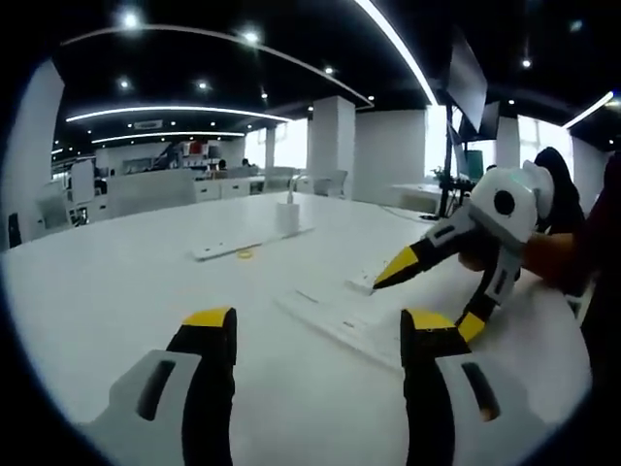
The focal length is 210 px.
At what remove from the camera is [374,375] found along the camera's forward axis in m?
0.12

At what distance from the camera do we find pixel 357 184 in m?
5.08

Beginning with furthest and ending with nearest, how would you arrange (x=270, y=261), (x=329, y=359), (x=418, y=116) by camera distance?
(x=418, y=116) > (x=270, y=261) > (x=329, y=359)

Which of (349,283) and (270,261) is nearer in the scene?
(349,283)

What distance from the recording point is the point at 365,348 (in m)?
0.15

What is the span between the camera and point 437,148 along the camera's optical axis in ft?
12.29

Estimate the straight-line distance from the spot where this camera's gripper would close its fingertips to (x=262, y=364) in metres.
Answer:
0.07

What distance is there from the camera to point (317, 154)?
4.52 meters

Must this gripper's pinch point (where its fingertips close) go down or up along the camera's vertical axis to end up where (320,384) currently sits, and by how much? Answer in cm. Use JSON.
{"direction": "down", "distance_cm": 6.4}

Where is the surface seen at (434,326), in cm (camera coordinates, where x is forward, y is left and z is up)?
(8.2, -5.9, -5.0)

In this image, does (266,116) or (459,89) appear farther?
(266,116)

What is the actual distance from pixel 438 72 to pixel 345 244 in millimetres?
3819

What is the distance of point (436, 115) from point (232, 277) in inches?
199.85

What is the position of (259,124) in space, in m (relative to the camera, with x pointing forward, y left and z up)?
(5.586, 1.750, 3.123)

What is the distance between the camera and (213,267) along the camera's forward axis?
0.944 ft

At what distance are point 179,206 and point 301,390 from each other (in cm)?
105.7

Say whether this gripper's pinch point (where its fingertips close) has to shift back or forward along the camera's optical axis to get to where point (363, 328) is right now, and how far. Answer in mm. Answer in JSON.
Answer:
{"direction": "forward", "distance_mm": 55}

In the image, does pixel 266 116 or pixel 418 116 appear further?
pixel 266 116

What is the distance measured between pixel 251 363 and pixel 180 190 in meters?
1.04

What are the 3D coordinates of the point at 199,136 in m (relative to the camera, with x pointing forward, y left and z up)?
(5.040, 3.536, 2.725)

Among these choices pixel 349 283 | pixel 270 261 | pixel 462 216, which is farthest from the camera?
pixel 270 261

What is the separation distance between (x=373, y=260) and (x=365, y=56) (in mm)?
3644

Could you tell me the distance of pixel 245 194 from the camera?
249.5 cm

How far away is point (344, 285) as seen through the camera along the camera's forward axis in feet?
0.85

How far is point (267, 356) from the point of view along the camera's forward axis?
0.14 m

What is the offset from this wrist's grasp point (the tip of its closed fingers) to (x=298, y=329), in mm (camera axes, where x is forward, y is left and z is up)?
(54, 15, -47)

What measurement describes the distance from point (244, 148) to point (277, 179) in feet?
12.73
